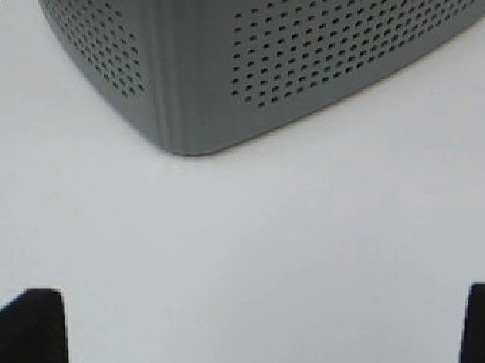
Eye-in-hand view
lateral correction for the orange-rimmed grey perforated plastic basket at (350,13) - Right.
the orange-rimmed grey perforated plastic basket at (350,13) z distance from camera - 17.6 in.
